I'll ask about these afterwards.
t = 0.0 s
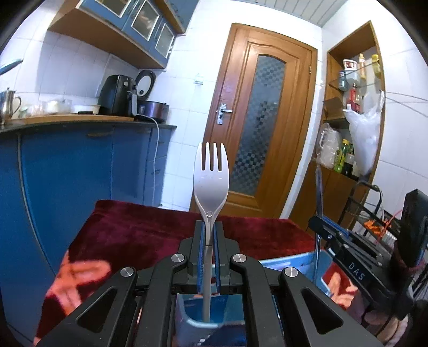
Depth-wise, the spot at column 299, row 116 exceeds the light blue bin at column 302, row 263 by 103.5 cm.
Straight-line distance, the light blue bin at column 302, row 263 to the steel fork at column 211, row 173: 16.5 cm.
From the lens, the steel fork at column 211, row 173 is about 13.1 cm away.
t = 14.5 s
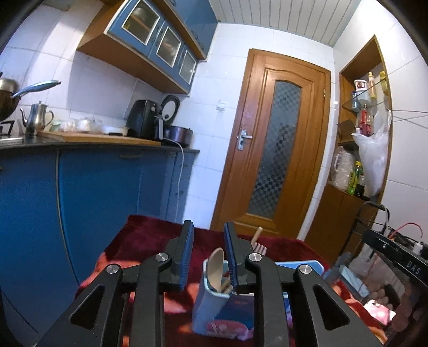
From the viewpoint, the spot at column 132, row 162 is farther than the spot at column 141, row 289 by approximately 66.1 cm.
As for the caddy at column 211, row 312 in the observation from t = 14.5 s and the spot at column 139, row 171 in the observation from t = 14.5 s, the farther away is the spot at column 139, row 171 in the observation from t = 14.5 s.
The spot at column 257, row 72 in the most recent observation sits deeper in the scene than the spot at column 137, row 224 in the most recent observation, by 83.7 cm.
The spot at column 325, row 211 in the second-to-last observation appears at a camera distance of 83.1 cm.
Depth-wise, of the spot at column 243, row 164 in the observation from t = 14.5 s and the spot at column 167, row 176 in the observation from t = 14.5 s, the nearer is the spot at column 167, row 176 in the observation from t = 14.5 s.
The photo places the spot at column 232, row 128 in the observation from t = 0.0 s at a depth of 130.4 cm.
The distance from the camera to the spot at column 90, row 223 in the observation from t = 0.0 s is 27.0 cm.
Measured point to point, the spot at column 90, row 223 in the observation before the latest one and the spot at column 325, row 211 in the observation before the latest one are 111.8 cm apart.
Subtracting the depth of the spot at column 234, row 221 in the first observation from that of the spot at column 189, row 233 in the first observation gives -9.2 cm.
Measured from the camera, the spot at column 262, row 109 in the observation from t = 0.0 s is 123.4 cm away.
